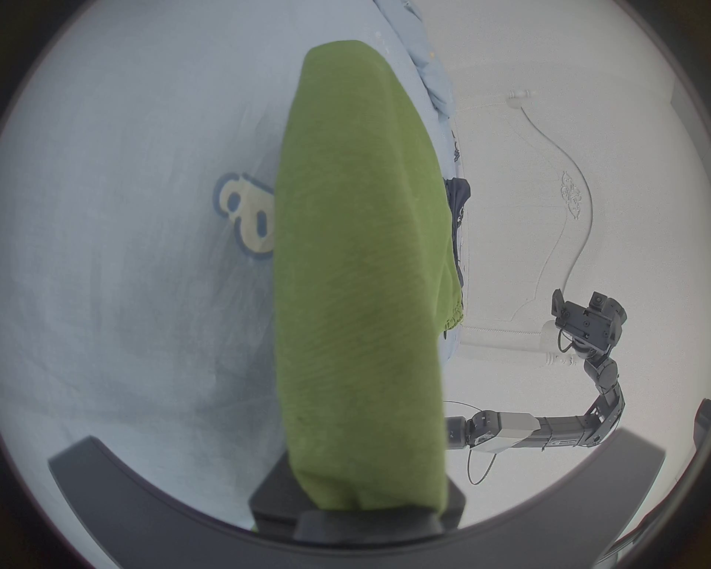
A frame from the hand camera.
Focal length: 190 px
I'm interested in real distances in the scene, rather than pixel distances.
The direct distance between point [521, 292] and point [214, 300] works out to 92.3 cm.
The direct distance between point [446, 152] and point [483, 432] works out to 87.6 cm.
The direct distance between point [245, 326] and point [240, 139] works out to 8.7 cm.
